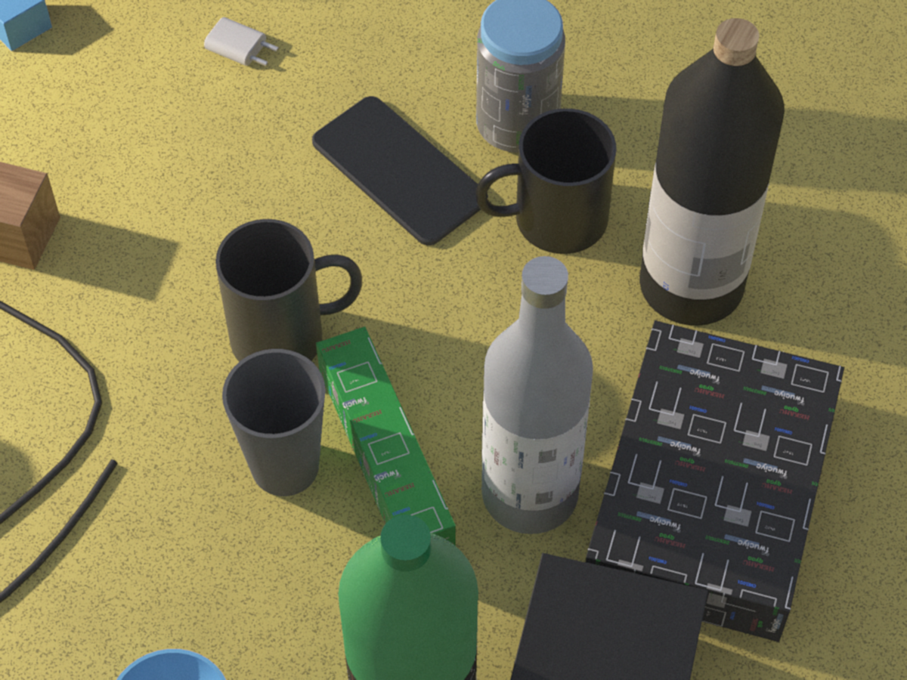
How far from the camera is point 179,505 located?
4.998 feet

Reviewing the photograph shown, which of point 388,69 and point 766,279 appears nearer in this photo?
point 766,279

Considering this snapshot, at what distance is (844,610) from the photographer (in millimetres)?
1476

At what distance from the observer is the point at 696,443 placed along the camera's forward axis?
148.7cm

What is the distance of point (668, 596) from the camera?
4.560 feet

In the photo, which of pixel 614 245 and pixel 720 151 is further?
pixel 614 245

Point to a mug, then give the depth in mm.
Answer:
(563, 159), 1663 mm

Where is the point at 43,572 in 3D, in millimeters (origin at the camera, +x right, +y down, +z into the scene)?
(-312, 177, 1494)

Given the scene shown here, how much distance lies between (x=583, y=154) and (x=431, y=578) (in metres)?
0.57

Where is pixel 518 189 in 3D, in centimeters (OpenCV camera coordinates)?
(5.4, -12.5, 162.1)

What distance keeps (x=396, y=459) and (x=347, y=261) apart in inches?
6.40

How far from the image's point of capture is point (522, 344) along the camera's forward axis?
4.349ft

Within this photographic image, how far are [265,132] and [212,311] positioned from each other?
19.0 cm

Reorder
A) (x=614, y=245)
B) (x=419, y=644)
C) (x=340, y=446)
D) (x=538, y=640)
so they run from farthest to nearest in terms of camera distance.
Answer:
(x=614, y=245), (x=340, y=446), (x=538, y=640), (x=419, y=644)

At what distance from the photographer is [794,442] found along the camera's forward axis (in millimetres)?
1488

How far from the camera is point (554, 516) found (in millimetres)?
1494

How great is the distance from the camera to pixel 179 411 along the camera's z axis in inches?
61.75

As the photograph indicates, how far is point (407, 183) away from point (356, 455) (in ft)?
0.87

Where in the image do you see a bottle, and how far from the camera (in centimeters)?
(536,408), 135.0 centimeters
